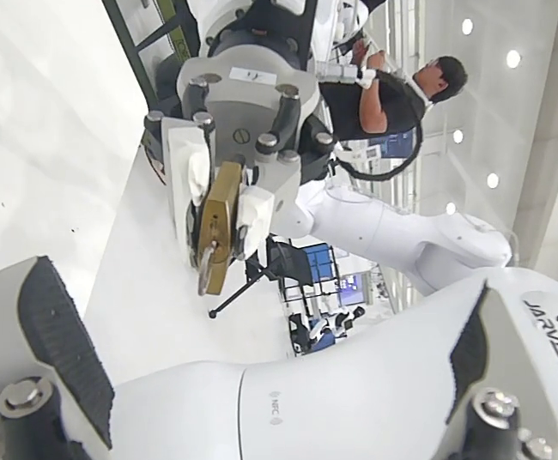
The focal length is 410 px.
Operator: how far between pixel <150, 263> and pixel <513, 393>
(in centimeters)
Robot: 221.9
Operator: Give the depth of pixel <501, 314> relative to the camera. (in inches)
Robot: 4.1
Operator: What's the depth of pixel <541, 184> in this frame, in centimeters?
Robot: 464.4
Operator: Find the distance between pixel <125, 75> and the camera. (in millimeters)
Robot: 674
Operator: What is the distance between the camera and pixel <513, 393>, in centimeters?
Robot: 8.4
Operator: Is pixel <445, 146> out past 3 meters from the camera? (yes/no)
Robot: Yes.
